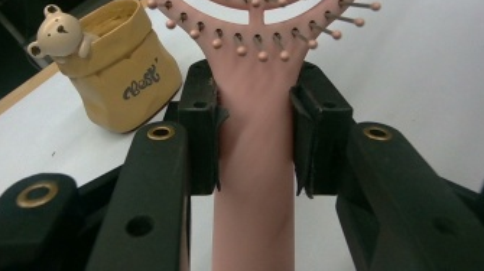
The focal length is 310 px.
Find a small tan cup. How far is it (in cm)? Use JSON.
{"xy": [126, 80], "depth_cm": 22.7}
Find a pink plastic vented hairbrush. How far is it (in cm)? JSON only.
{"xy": [255, 51], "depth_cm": 9.6}
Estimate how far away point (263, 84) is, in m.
0.096
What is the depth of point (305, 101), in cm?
9.1
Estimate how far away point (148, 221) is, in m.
0.054
